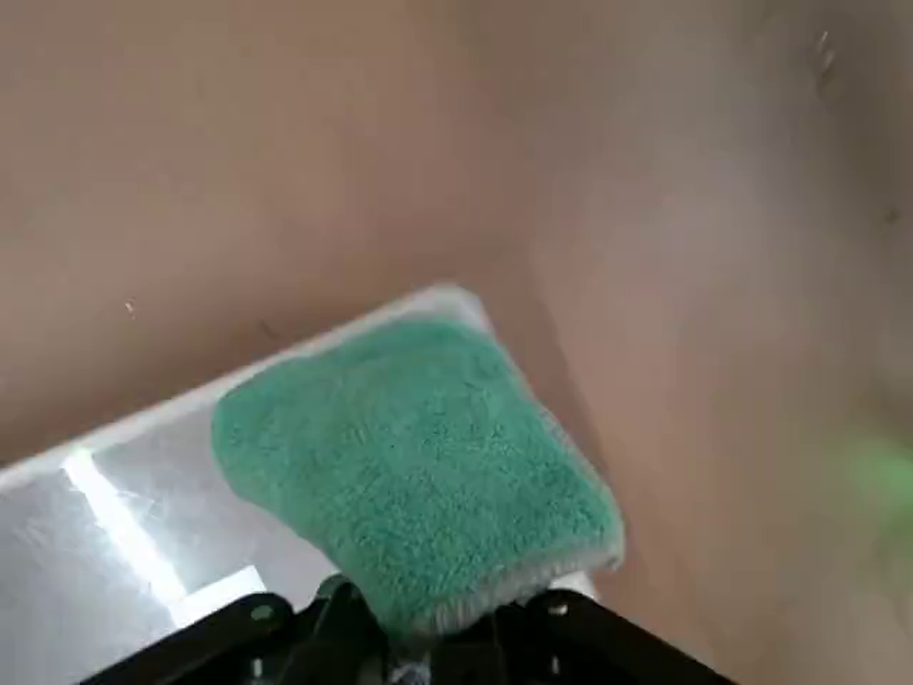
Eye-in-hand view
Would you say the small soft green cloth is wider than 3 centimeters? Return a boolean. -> true
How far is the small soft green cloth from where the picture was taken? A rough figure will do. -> 12 centimeters
